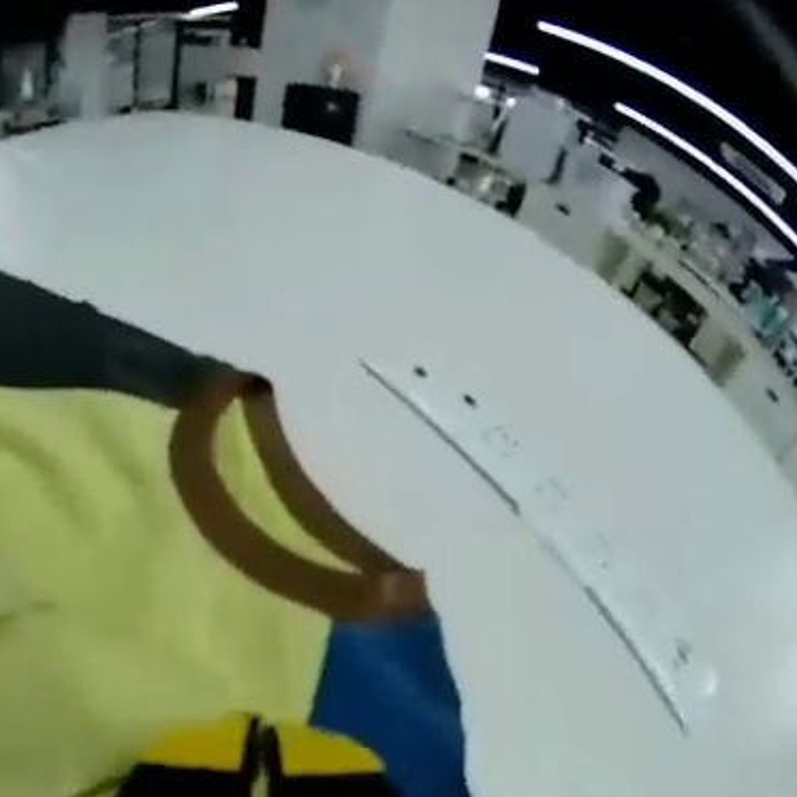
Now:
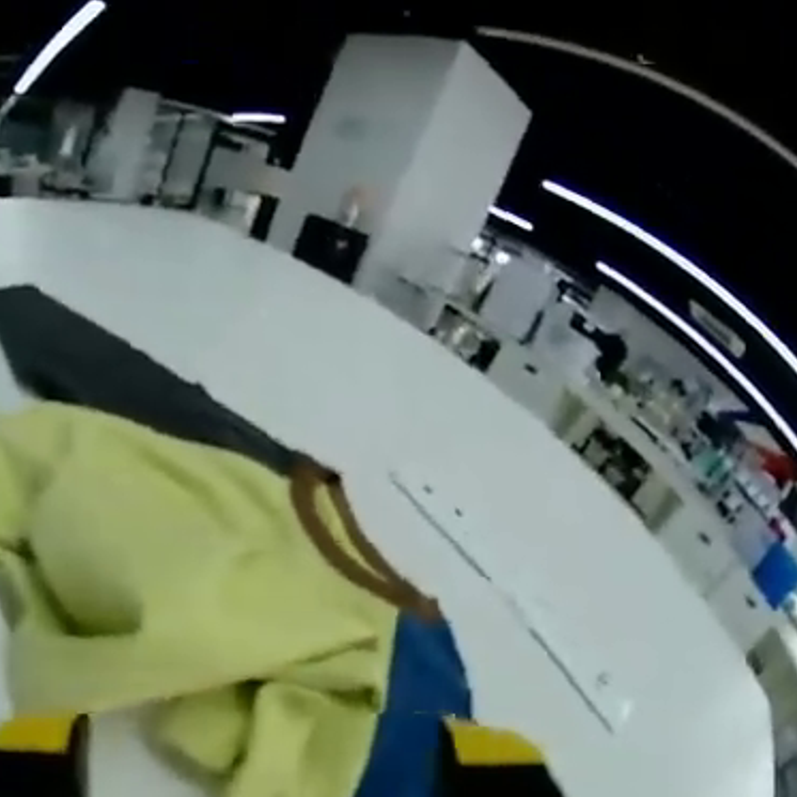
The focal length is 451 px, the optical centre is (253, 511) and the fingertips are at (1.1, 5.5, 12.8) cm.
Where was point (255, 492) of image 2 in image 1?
[120, 449]
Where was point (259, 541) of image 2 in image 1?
[110, 534]
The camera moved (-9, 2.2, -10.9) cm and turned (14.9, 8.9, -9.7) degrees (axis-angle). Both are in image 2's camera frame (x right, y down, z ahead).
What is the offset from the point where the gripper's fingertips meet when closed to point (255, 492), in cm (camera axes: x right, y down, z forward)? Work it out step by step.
Match in image 1: (120, 449)
Lens distortion: small
Corrected for the turn = (120, 449) rotated by (-14.9, -8.9, 9.7) degrees = (44, 538)
Parallax in x = 44 − 255 = -211 px
Pixels from centre = 44 − 253 = -209 px
Depth = (focal length × move right − pixels from centre × move ahead) ÷ parallax = (451 × (-9) − (-209) × (-10.9)) ÷ (-211) = (-4059 − 2278.1) ÷ (-211) = -6337.1 ÷ (-211) = 30.0 cm
Right of the camera = (x − centre x) × depth ÷ focal length = (255 − 253) × 30.0 ÷ 451 = 0.1 cm
Down from the camera = (y − centre y) × depth ÷ focal length = (492 − 511) × 30.0 ÷ 451 = -1.3 cm
From the fingertips = (right, down, depth) − fingertips = (0.1, -1.3, 30.0) − (1.1, 5.5, 12.8) = (-1.0, -6.8, 17.2) cm
Would the fingertips close on that exact spot? no
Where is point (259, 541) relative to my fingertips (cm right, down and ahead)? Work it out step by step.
Match in image 1: (110, 534)
Lens distortion: small
Corrected for the turn = (110, 534) rotated by (-14.9, -8.9, 9.7) degrees = (7, 627)
Parallax in x = 7 − 259 = -252 px
Pixels from centre = 7 − 253 = -246 px
Depth = (focal length × move right − pixels from centre × move ahead) ÷ parallax = (451 × (-9) − (-246) × (-10.9)) ÷ (-252) = (-4059 − 2681.4) ÷ (-252) = -6740.4 ÷ (-252) = 26.7 cm
Right of the camera = (x − centre x) × depth ÷ focal length = (259 − 253) × 26.7 ÷ 451 = 0.4 cm
Down from the camera = (y − centre y) × depth ÷ focal length = (541 − 511) × 26.7 ÷ 451 = 1.8 cm
From the fingertips = (right, down, depth) − fingertips = (0.4, 1.8, 26.7) − (1.1, 5.5, 12.8) = (-0.7, -3.7, 13.9) cm
Would the fingertips close on that exact spot? no
